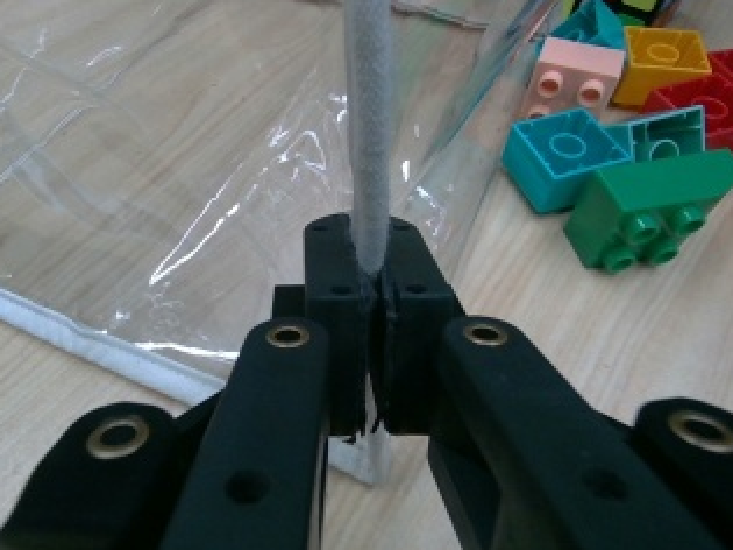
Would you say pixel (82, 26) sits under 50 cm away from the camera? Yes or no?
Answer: yes
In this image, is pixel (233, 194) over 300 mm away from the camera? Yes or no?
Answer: no
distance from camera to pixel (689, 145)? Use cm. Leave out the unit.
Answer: 19.4
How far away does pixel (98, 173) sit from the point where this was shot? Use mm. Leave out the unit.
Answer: 202
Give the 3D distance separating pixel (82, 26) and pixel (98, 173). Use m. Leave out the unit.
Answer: 0.123
